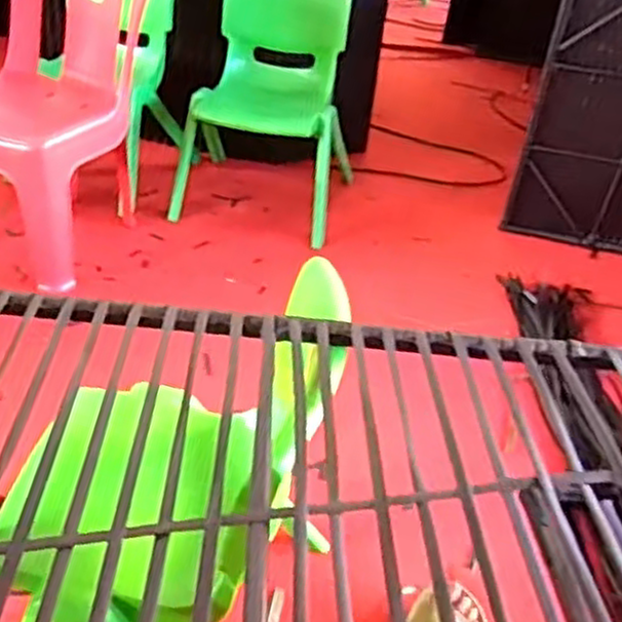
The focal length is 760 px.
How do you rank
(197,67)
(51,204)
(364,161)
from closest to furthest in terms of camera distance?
1. (51,204)
2. (197,67)
3. (364,161)

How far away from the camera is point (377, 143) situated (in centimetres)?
227.4

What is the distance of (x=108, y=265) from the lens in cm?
158.1

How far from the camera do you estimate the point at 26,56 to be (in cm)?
156.5

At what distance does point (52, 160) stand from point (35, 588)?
855mm

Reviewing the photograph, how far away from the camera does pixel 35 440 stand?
0.838 meters

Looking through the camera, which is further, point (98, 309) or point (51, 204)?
point (51, 204)

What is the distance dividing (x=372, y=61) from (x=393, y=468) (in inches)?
50.33

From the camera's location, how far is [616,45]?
5.158ft

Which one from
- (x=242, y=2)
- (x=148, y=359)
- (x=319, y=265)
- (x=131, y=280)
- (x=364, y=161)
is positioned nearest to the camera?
(x=319, y=265)

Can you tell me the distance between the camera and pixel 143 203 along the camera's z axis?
69.04 inches

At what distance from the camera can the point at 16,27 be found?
1.545m

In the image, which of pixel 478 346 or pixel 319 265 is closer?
pixel 478 346

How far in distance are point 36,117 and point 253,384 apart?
917 millimetres

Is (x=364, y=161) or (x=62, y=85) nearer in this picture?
(x=62, y=85)

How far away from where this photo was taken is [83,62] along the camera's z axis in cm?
156.4

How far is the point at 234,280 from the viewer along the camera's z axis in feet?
5.054

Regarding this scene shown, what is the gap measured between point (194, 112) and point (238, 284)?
409 mm

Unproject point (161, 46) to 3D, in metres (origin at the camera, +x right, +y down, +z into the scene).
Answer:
(-0.354, -0.625, 1.761)

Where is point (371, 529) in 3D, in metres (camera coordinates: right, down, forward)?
(0.068, 0.254, 0.898)

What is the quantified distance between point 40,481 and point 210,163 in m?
1.287

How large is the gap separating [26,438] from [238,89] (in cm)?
112.5

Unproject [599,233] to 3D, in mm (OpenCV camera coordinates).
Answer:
(636, -173, 1757)
